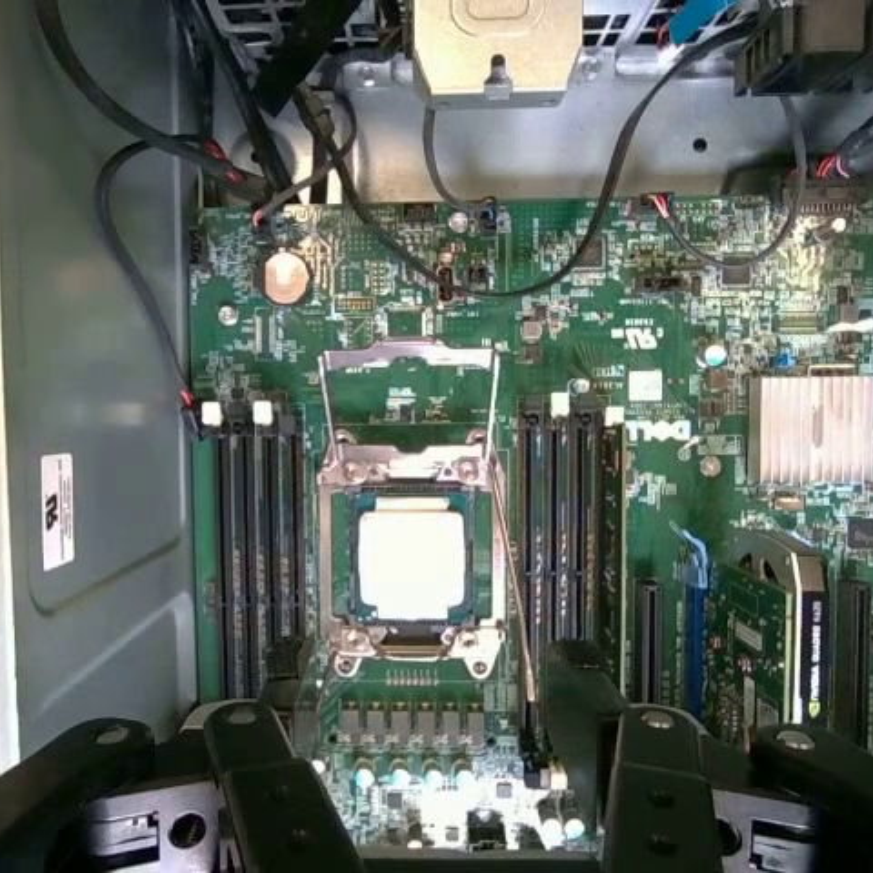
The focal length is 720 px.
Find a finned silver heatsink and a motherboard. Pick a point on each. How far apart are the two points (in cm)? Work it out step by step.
Finned silver heatsink: pixel (812, 422), depth ≈ 27.6 cm
Motherboard: pixel (675, 462), depth ≈ 28.9 cm
Difference in the image plane ≈ 5.1 cm
Depth difference = 28.9 - 27.6 = 1.3 cm
Distance = √(difference in the image plane² + depth difference²) = √(5.1² + 1.3²) = 5.3 cm
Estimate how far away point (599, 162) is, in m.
0.298
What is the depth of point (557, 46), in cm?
20.3
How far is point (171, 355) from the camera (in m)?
0.275
